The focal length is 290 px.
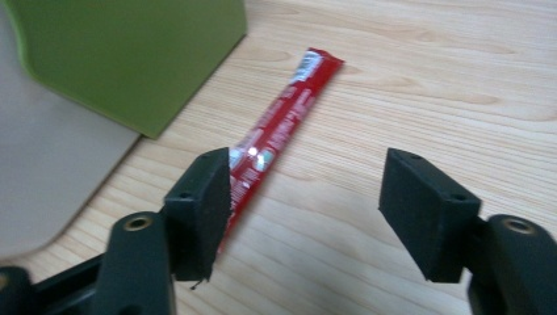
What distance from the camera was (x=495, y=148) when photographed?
14.9 centimetres

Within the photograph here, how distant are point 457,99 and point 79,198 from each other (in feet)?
0.69

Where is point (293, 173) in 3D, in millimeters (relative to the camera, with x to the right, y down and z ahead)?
(8, 8, 144)

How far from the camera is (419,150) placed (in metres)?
0.15

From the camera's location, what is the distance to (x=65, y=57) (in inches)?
3.96

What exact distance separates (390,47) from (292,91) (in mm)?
95

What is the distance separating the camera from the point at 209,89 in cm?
18.6

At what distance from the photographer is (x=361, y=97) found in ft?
0.58

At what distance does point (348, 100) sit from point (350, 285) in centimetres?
10.7

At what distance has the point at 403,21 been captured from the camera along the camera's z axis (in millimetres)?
230

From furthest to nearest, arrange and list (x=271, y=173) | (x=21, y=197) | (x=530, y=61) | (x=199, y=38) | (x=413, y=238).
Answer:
(x=530, y=61) > (x=199, y=38) > (x=271, y=173) > (x=21, y=197) > (x=413, y=238)

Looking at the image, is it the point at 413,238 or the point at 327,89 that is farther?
the point at 327,89

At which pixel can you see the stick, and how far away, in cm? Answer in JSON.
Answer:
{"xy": [283, 124], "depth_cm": 15.2}

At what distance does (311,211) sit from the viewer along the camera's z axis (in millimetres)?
132

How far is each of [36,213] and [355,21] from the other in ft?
0.79

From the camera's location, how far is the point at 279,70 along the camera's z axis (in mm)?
196

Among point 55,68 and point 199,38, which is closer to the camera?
point 55,68

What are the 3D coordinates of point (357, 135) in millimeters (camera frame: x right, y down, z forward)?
(44, -12, 157)
